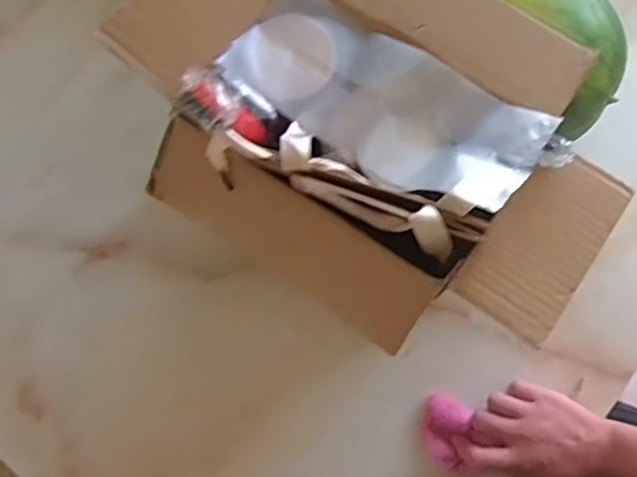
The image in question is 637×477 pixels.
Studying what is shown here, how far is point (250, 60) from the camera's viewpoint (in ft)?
1.593

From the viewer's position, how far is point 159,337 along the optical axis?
66.7 cm

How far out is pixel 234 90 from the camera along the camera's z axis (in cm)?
45.5

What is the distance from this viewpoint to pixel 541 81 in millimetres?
445

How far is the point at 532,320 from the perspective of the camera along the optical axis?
1.357 ft

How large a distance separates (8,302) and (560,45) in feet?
1.938

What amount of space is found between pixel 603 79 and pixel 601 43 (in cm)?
3.2

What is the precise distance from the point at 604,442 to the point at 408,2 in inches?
16.63

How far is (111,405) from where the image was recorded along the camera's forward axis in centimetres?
66.4

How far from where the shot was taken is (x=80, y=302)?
2.213 ft

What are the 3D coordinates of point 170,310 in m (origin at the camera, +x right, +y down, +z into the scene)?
(-0.147, 0.070, 0.671)

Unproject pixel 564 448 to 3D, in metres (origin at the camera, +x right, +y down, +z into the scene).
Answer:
(0.222, 0.187, 0.522)

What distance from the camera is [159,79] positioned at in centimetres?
47.8

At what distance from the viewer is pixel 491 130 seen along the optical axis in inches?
17.59

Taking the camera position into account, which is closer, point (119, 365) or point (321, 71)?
point (321, 71)

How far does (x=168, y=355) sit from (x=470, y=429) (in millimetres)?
317

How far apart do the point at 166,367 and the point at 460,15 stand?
18.17 inches

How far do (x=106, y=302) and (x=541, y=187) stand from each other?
0.466m

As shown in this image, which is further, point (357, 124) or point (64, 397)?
point (64, 397)

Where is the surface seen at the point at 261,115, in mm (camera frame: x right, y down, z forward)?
(-42, -98, 466)
